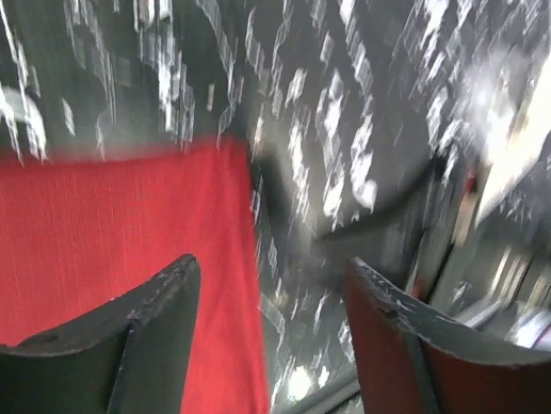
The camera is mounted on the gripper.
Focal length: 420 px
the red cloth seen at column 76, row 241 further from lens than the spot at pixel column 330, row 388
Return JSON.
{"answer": false}
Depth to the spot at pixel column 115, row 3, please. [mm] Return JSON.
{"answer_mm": 282}
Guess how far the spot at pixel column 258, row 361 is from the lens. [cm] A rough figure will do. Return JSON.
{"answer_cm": 37}
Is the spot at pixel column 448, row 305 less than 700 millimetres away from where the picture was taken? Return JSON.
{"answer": true}
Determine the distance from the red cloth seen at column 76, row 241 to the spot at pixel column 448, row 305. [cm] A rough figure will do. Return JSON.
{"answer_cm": 44}
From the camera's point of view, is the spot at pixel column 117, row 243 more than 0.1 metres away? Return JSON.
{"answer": true}
